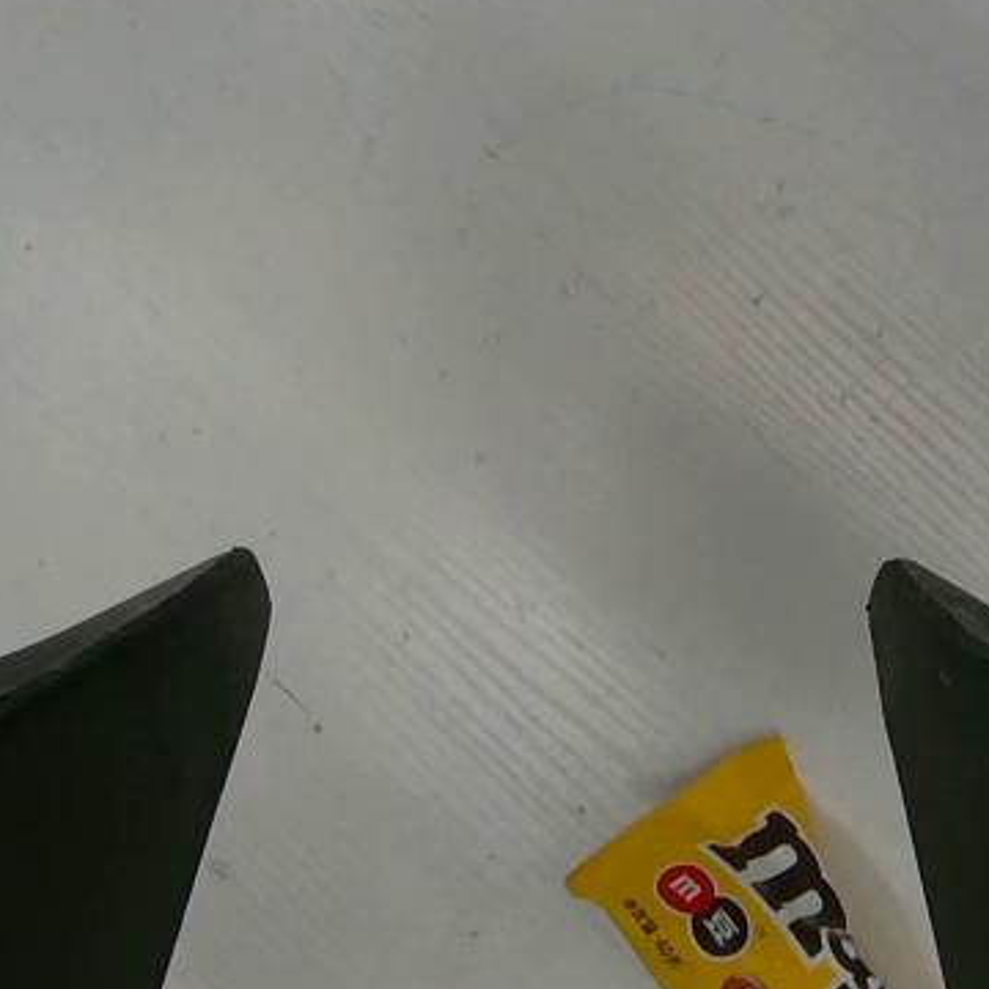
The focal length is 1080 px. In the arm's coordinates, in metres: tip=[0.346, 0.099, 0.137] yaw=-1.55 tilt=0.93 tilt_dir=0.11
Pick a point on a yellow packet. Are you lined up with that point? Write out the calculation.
Yellow packet: pixel (715, 888)
Going straight down, the gripper lands at: (647, 548)
Gap right in the picture ≈ 0.019 m
Gap up in the picture ≈ -0.071 m
Picture right, in the arm's axes = (cos(yaw), sin(yaw)) = (cos(-1.55), sin(-1.55)) = (0.021, -1.000)
Picture up, in the arm's axes = (-sin(yaw), cos(yaw)) = (1.000, 0.021)
Move = gap right * picture right + gap up * picture up = 0.019 * (0.021, -1.000) + (-0.071) * (1.000, 0.021) = (-0.071, -0.020) m
Target = tip + move = (0.346, 0.099) + (-0.071, -0.020) = (0.275, 0.079) m
Distance to move = sqrt((-0.071)^2 + (-0.020)^2) = 0.074 m
Lined up (within 0.02 m)? 0.074 >= 0.02, so no
